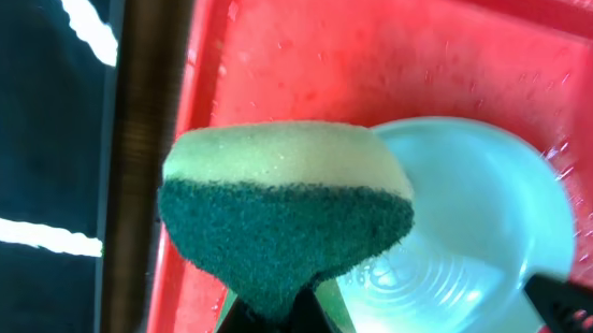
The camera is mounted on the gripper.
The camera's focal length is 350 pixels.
[request] What distance is the plate at (x=472, y=237) from the camera at?
A) 1.7 inches
B) 8.0 inches
C) 3.7 inches
[reply] B
[request] What distance is point (x=482, y=271) from the camera at?
A) 8.4 inches
B) 12.8 inches
[reply] A
[request] What distance is the sponge at (x=286, y=211) from the camera at?
A) 5.5 inches
B) 2.7 inches
[reply] B
[request] What distance is point (x=144, y=66) from the camera at?
A) 3.3 inches
B) 6.2 inches
[reply] B
